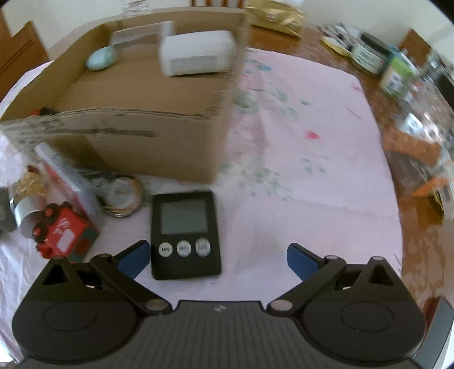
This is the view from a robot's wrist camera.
The span of the black timer from edge to edge is 5.1 centimetres.
Between the gold bag and the cardboard box at pixel <128, 118>, the one more in the foreground is the cardboard box.
The Euclidean distance from the gold bag at pixel <289, 21> to the cardboard box at pixel <128, 118> measures 41.2 centimetres.
In camera coordinates, the black timer has a depth of 15.3 centimetres.
